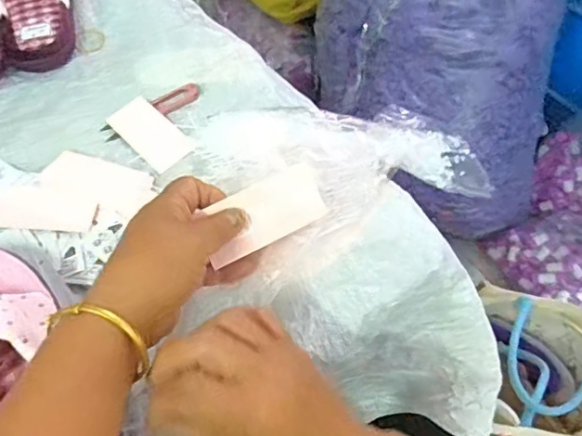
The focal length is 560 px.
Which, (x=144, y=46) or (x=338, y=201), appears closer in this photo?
(x=338, y=201)

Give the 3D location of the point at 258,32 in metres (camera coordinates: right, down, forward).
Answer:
(-0.067, -0.381, 1.145)

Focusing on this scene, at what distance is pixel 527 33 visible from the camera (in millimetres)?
851

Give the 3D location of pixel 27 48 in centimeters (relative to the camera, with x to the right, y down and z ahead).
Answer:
(-27.7, -17.8, 57.0)

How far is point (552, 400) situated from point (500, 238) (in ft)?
1.064

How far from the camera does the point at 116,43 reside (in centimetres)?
60.3

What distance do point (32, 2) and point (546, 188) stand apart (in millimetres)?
904

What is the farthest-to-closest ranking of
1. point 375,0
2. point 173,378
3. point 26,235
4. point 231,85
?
point 375,0 → point 231,85 → point 26,235 → point 173,378

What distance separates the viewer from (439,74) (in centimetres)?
87.3

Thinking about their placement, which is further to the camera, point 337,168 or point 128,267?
point 337,168

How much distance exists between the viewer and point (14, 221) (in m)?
0.469

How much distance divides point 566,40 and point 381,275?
0.737 metres

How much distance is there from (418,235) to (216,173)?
0.588 ft

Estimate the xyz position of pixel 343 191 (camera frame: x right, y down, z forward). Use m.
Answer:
(0.044, -0.022, 0.466)

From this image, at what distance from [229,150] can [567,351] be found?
0.596m

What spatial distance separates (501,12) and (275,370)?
70.9 cm

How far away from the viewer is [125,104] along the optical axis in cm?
55.7

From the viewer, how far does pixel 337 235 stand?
45.4cm

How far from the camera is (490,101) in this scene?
89.1cm

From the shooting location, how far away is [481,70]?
862 mm

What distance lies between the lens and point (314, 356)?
0.420 m

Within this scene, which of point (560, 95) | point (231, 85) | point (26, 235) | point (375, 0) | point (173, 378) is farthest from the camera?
point (560, 95)

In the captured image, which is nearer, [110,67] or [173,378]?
[173,378]
